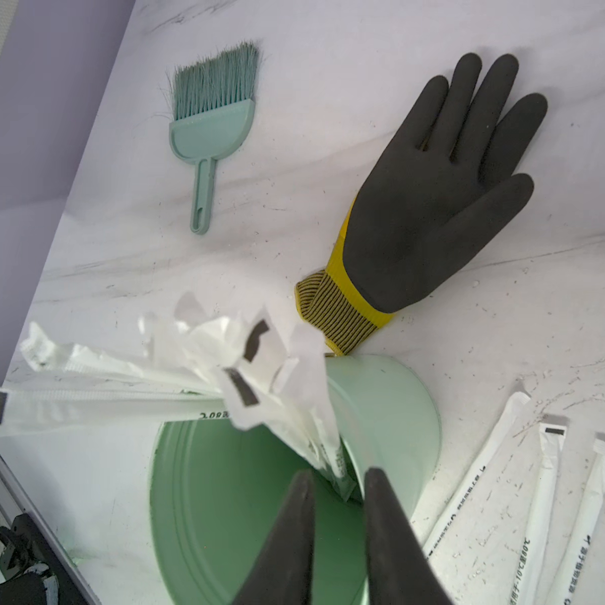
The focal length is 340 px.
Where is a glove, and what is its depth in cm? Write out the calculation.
Pixel: (433, 184)
Edge pixels: (371, 170), (486, 244)
Size in pixels = sqrt((486 - 371)**2 + (244 - 170)**2) = 137 px
True size ~ 10.6 cm
Distance = focal length * true size / size in pixels = 340 * 10.6 / 137 = 26.3 cm
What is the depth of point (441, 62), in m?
0.28
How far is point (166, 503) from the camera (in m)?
0.15
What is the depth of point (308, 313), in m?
0.28
